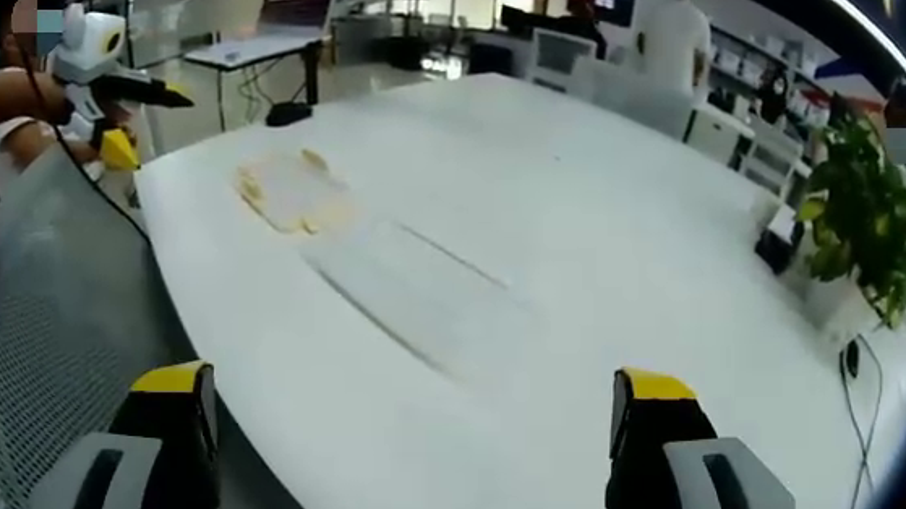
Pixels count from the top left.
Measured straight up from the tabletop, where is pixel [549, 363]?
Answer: 0 mm
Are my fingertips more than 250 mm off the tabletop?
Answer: no
